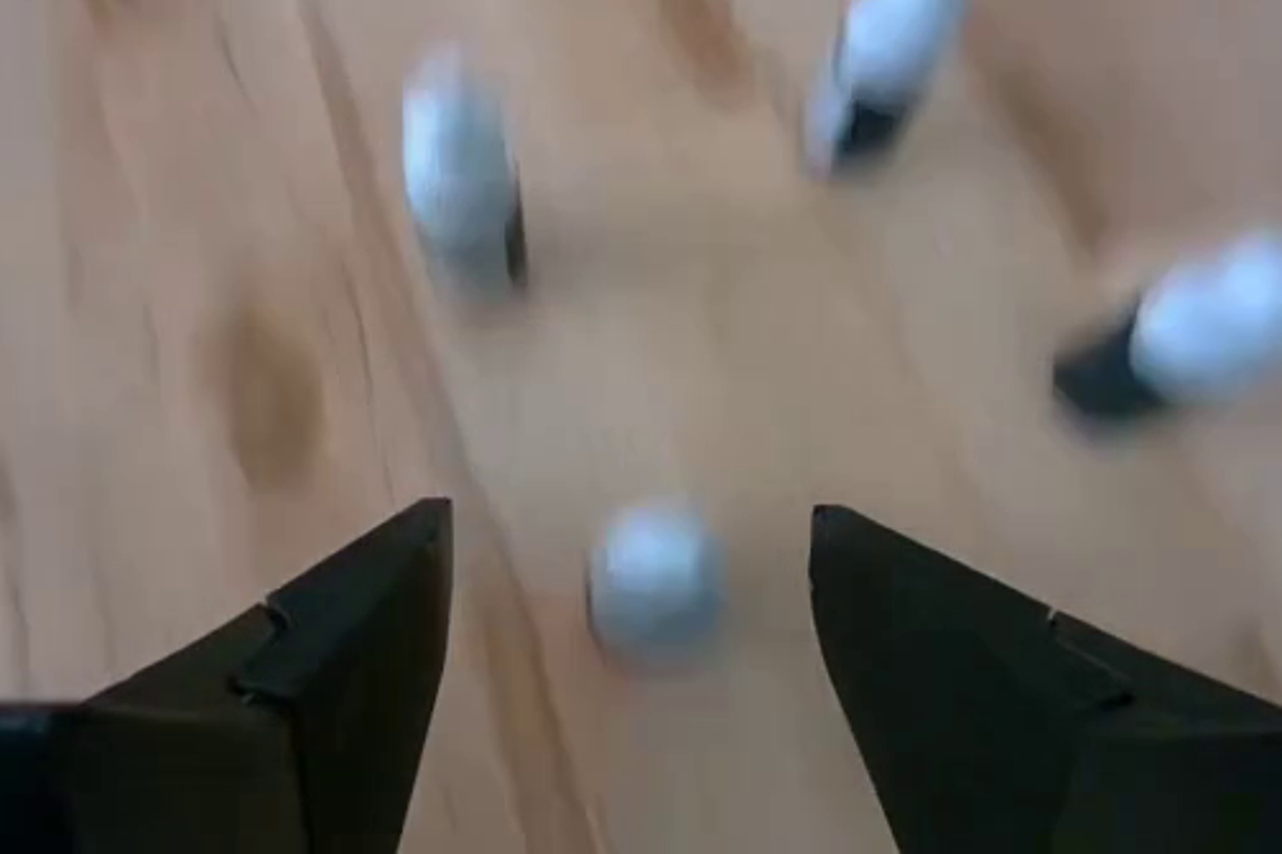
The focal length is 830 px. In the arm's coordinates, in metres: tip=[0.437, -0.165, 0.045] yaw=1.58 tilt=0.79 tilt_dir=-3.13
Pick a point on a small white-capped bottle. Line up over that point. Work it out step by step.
Small white-capped bottle: pixel (454, 151)
Spot straight below the gripper: (648, 546)
Gap right in the picture ≈ -0.027 m
Gap up in the picture ≈ 0.054 m
Picture right, in the arm's axes = (cos(yaw), sin(yaw)) = (cos(1.58), sin(1.58)) = (-0.009, 1.000)
Picture up, in the arm's axes = (-sin(yaw), cos(yaw)) = (-1.000, -0.009)
Move = gap right × picture right + gap up × picture up = -0.027 × (-0.009, 1.000) + 0.054 × (-1.000, -0.009) = (-0.054, -0.027) m
Target = tip + move = (0.437, -0.165) + (-0.054, -0.027) = (0.383, -0.192) m
Length of the move = √((-0.054)² + (-0.027)²) = 0.060 m
Lined up before moving (within 0.02 m)? 0.060 ≥ 0.02, so no
